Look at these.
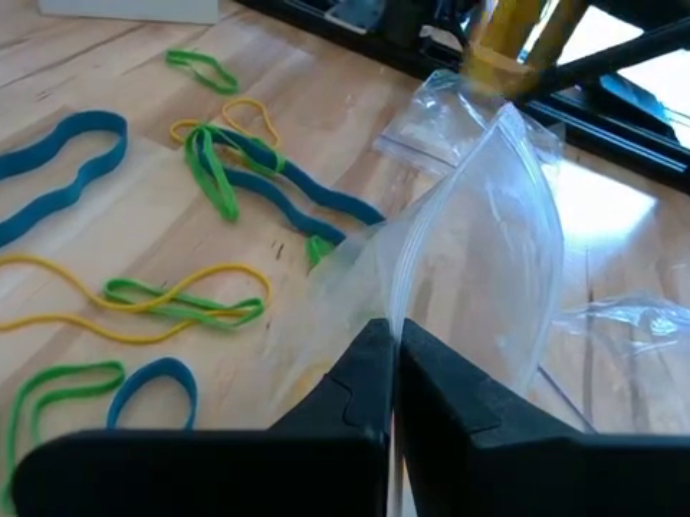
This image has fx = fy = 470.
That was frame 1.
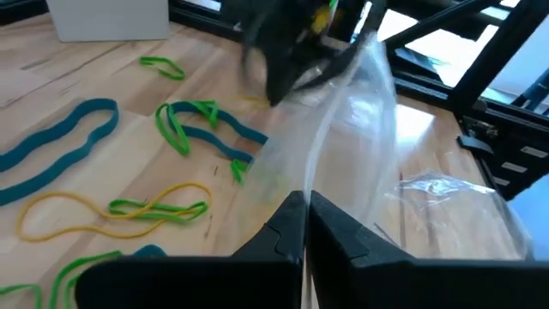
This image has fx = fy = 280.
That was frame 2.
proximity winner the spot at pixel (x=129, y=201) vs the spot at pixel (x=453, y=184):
The spot at pixel (x=129, y=201)
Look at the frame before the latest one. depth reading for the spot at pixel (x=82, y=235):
259 millimetres
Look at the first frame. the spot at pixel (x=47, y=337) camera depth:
215 millimetres
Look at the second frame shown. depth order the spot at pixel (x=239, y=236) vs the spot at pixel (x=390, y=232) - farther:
The spot at pixel (x=390, y=232)
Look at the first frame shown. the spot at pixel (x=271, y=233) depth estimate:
300 millimetres
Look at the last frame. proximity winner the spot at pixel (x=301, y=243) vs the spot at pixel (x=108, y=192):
The spot at pixel (x=301, y=243)
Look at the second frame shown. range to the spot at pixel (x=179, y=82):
394 millimetres
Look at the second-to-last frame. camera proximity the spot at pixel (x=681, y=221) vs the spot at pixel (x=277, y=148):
The spot at pixel (x=277, y=148)
